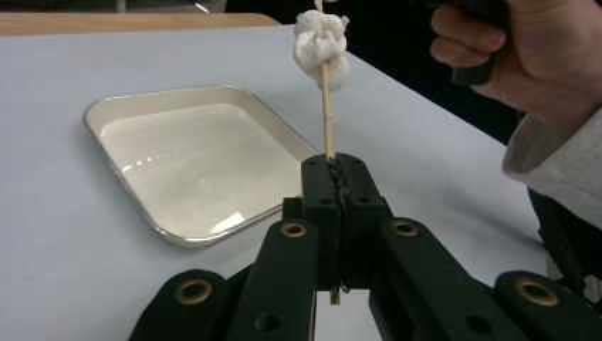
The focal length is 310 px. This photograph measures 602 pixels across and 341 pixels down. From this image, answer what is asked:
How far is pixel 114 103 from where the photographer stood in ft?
0.78

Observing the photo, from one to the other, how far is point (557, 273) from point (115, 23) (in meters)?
0.58

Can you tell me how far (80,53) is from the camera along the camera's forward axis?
0.974ft

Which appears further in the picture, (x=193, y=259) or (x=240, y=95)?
(x=240, y=95)

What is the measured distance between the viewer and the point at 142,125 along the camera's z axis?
249 mm

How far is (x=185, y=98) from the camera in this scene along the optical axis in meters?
0.28

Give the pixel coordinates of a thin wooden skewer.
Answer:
[327, 114]

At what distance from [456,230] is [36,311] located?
307 mm

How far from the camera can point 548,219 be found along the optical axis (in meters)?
0.29

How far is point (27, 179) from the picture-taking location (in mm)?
185

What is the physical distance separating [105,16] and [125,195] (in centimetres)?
34.5

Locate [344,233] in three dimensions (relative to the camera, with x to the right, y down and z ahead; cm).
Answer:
(1.2, 1.7, 8.2)

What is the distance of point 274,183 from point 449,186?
20.9 centimetres

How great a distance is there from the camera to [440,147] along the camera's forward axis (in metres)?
0.41

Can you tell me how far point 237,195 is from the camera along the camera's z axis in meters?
0.23

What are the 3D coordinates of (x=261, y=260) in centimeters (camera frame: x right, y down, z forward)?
(-0.8, 1.9, 6.3)

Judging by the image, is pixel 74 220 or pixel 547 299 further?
pixel 74 220

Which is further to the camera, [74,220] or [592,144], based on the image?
[592,144]

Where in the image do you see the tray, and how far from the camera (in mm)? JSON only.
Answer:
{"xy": [128, 114], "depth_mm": 247}
